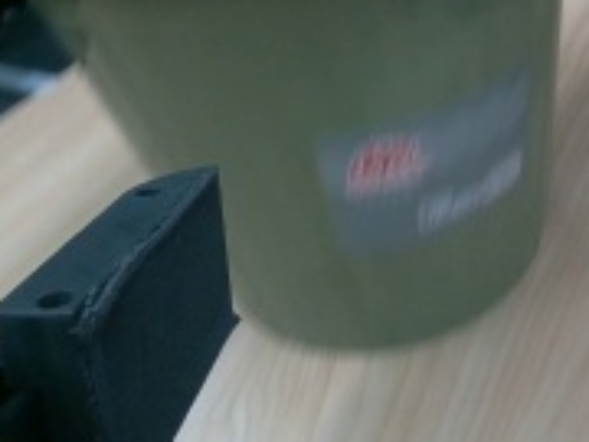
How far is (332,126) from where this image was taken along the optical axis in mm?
222

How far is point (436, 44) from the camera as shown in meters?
0.207

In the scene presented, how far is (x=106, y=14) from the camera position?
0.685 ft

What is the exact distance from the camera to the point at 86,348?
68 millimetres

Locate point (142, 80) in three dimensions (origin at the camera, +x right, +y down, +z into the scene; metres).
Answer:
(-0.044, -0.043, 0.227)

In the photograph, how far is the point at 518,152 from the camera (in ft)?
0.845

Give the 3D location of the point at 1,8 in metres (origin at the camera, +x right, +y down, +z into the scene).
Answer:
(-0.830, -0.622, 2.245)

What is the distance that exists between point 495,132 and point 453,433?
11.7cm

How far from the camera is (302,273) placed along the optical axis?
27.8 cm

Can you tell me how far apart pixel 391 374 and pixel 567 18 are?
30.3 centimetres

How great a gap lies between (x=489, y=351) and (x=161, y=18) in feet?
0.602

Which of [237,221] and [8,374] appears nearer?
[8,374]

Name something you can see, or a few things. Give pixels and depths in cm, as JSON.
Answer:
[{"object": "bucket", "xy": [299, 86], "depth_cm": 21.1}]

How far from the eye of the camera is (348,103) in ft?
0.709

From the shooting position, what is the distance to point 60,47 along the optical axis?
2.118 meters

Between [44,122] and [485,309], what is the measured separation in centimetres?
35.4

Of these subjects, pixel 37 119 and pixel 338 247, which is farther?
pixel 37 119

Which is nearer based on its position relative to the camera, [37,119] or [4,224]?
[4,224]
